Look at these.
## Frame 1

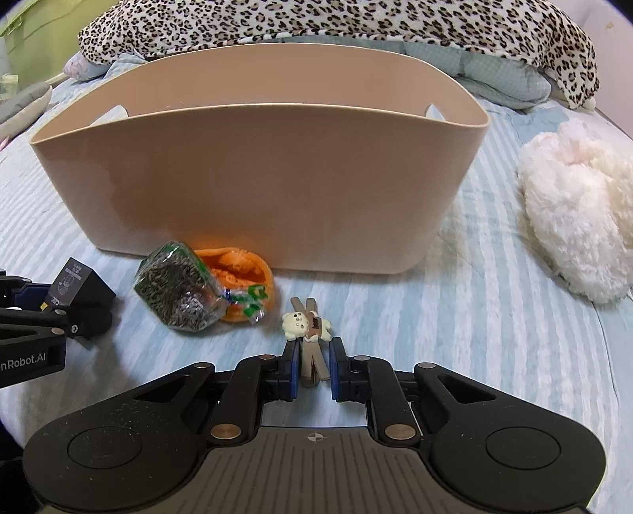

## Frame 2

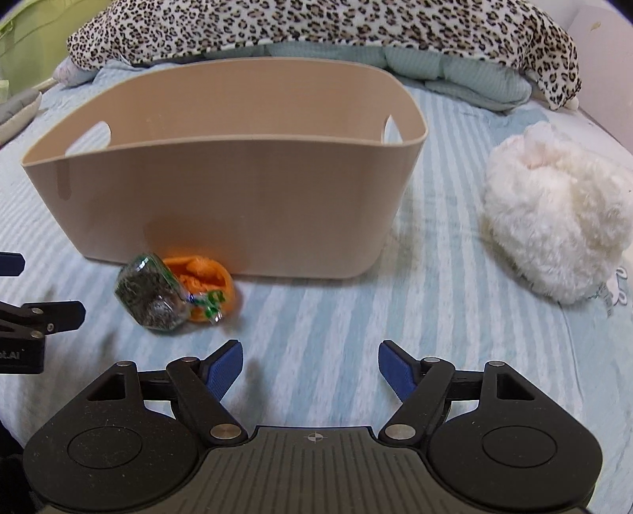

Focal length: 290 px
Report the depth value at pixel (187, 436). 5 centimetres.
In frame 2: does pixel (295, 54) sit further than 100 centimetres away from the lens No.
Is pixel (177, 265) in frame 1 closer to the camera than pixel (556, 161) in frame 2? Yes.
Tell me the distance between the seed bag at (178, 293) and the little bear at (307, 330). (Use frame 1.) 7 centimetres.
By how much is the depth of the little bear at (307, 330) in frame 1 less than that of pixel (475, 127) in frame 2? 32 centimetres.
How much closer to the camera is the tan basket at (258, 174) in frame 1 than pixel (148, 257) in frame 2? 3 centimetres.
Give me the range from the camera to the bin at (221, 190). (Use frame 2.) 14 centimetres.
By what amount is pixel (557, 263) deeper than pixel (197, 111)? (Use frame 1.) 10 centimetres.
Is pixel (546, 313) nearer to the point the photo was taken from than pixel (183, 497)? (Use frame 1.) No.
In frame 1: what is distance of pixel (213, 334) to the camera 17 centimetres.
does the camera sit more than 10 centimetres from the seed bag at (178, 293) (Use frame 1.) Yes.
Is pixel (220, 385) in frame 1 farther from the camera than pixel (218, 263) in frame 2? No.
